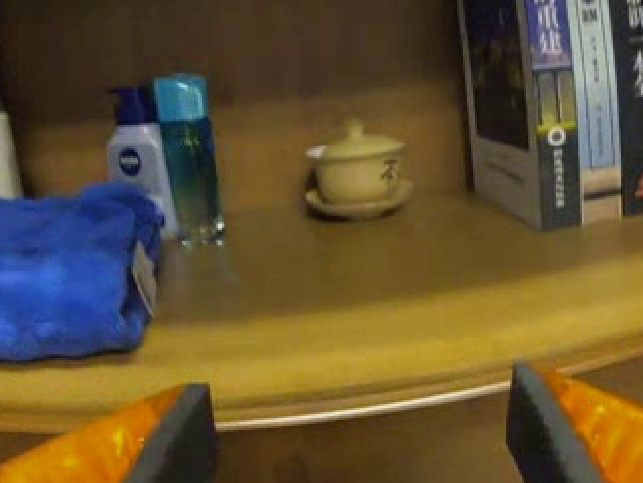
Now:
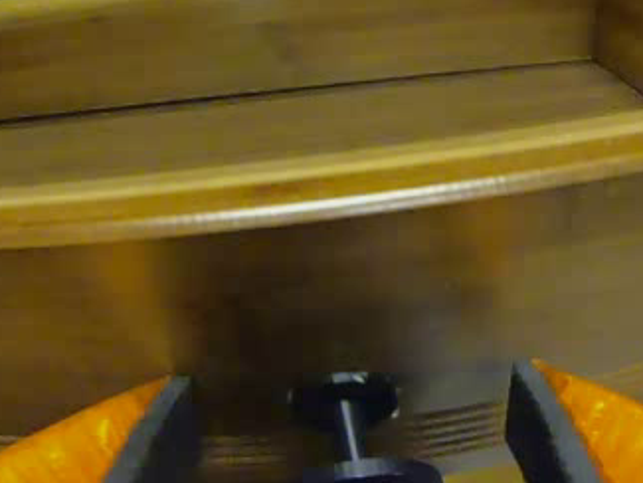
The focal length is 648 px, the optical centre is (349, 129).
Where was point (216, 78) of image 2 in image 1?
hidden
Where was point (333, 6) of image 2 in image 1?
hidden
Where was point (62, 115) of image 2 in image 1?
hidden
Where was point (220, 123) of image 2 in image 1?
out of view
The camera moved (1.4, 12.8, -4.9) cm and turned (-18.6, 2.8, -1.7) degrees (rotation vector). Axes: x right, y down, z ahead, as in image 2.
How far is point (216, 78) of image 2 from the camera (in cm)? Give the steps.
In image 1: hidden, so can't triangulate
Estimated depth ~ 46.5 cm
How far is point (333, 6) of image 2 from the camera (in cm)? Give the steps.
In image 1: hidden, so can't triangulate
Estimated depth ~ 45.0 cm
